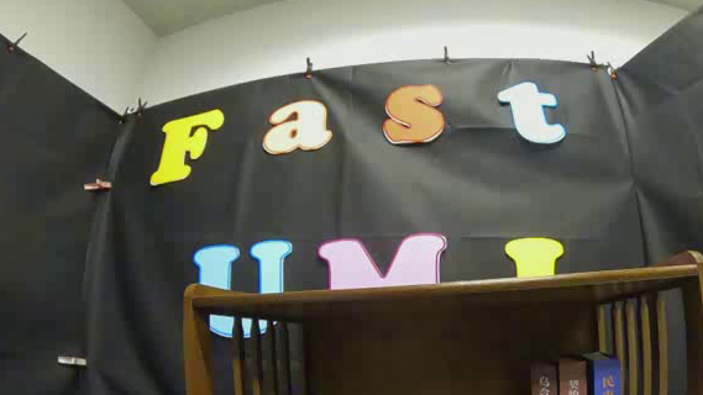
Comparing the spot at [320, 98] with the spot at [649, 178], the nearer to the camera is the spot at [649, 178].
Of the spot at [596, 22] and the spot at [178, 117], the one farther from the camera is the spot at [596, 22].
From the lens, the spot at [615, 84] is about 1.33m away.
